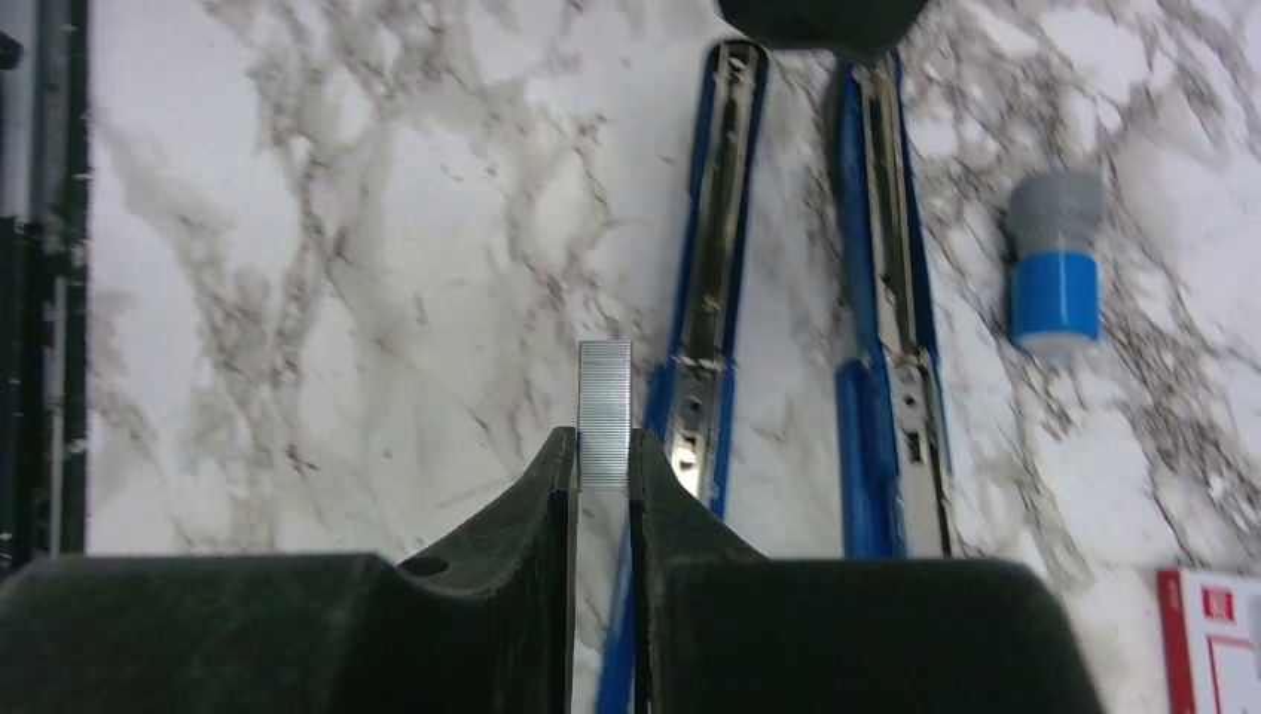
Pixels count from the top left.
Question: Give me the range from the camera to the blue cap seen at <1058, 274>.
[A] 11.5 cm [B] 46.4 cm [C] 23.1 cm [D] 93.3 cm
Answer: C

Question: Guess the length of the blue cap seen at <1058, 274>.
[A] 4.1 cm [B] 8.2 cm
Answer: A

